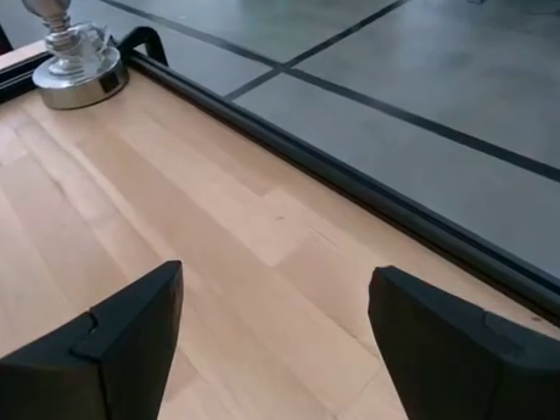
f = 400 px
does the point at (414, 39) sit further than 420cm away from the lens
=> No
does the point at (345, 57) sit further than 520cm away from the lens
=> No
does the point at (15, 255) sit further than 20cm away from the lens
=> Yes
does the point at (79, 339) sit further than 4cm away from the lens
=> Yes
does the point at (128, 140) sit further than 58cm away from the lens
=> No
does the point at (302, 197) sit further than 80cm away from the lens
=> No
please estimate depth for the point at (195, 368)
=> The point at (195, 368) sits about 26.7cm away.
